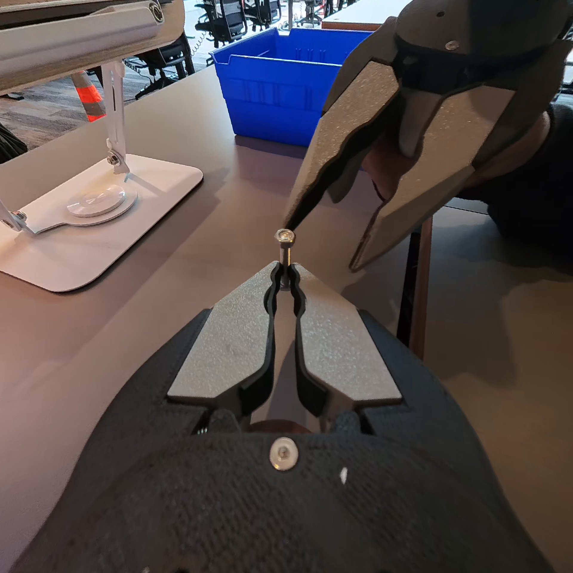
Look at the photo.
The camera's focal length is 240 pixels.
How far away from the viewer does point (110,85) sit?
Answer: 24.6 cm
Point (241,148) or point (531,107), farther from camera?
Answer: point (241,148)
I need to know which is nearer the camera, point (414,284) or point (502,472).
Answer: point (502,472)
If I'm looking through this camera, how far away is point (243,430)?
Answer: 14.1 cm
